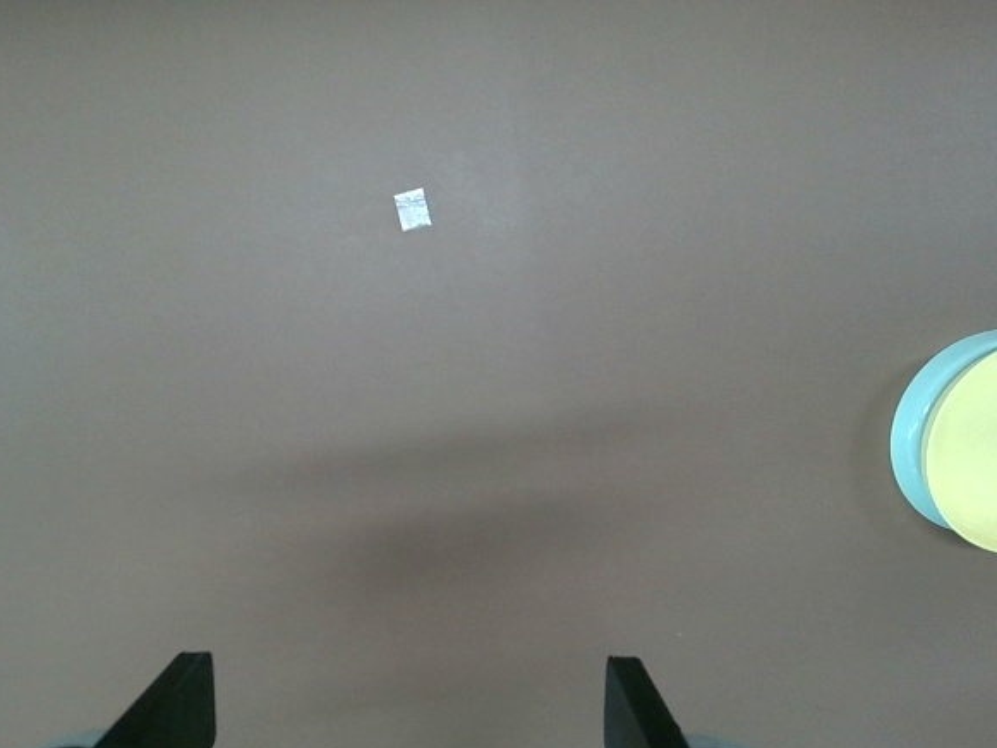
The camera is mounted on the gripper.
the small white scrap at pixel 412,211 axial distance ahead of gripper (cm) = 38.9
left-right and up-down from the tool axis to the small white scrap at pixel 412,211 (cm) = 2.3 to the left, 19.6 up
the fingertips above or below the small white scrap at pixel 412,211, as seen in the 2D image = below
